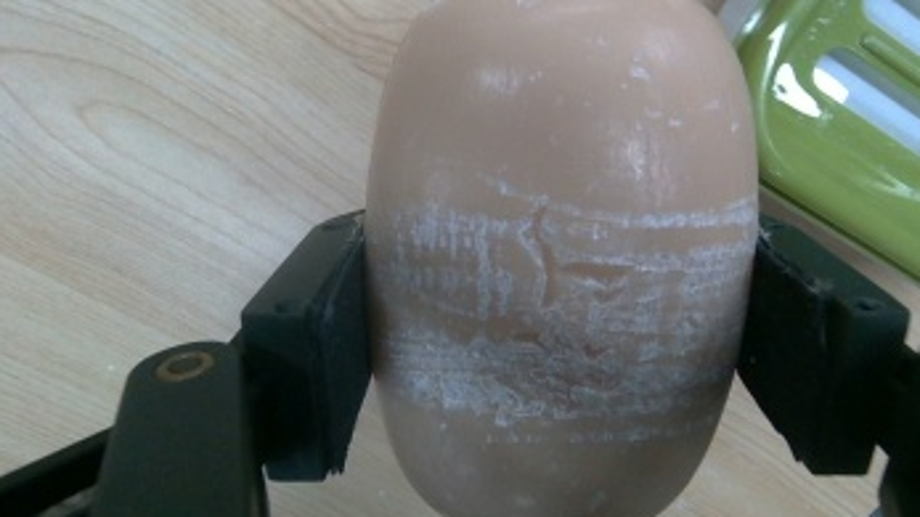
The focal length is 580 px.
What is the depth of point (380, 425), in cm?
16.7
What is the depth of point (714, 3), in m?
0.135
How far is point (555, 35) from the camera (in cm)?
6.5
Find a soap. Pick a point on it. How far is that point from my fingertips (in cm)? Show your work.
Where the fingertips would meet: at (561, 266), depth ≈ 11.2 cm
Soap: at (563, 245), depth ≈ 6.7 cm
Ahead = object depth - fingertip depth = 6.7 - 11.2 = -4.5 cm
Right of the fingertips ≈ -0.3 cm
Down from the fingertips ≈ -0.5 cm
Total distance = sqrt(ahead^2 + right^2 + down^2) = sqrt((-4.5)^2 + (-0.3)^2 + (-0.5)^2) = 4.5 cm
